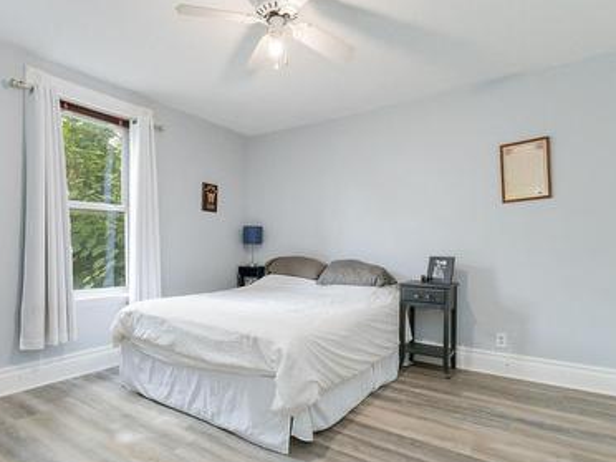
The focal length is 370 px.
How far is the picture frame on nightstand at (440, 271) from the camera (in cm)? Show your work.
Endpoints: (427, 270), (454, 270)
Physical size ≈ 23.9 cm
Size in the image = 454 − 427 = 27 px
Depth = focal length × physical size ÷ size in the image = 370 × 23.9 ÷ 27 = 327.5 cm
